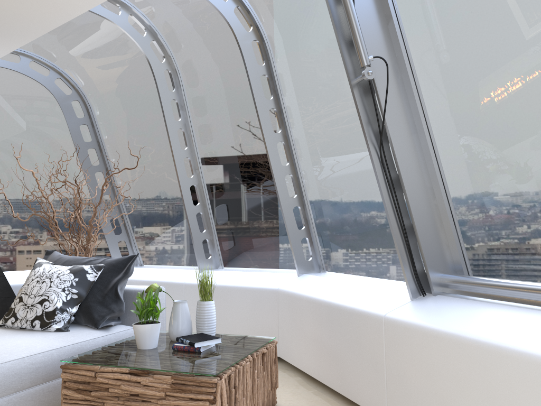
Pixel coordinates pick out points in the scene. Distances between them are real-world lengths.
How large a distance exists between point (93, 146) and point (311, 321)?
373cm

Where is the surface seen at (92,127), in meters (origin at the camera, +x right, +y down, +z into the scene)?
(-2.19, -0.92, 5.76)

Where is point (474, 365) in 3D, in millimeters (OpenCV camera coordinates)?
(867, 690, 1989)

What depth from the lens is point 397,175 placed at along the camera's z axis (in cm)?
269

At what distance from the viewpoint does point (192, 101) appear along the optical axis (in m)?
4.77

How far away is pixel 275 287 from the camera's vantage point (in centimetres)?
406

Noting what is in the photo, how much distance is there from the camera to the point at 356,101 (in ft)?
8.61

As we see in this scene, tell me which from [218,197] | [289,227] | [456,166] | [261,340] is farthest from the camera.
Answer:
[218,197]

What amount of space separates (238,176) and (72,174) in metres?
2.26

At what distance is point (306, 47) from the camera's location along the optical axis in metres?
3.55

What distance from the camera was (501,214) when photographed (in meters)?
2.35

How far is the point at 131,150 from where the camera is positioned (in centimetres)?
549

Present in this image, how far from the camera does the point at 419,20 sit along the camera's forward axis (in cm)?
247

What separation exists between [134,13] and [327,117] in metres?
2.20

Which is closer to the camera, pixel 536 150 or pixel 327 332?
pixel 536 150

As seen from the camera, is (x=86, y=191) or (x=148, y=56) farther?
(x=86, y=191)

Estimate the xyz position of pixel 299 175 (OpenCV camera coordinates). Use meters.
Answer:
(0.26, -0.24, 4.21)

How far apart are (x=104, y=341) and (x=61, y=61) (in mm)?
3588

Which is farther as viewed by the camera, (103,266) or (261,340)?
(103,266)

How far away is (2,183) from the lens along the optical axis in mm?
5189

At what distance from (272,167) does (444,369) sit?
232 cm

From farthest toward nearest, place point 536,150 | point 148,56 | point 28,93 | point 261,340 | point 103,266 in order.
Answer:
point 28,93, point 148,56, point 103,266, point 261,340, point 536,150

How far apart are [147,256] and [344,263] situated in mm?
2856
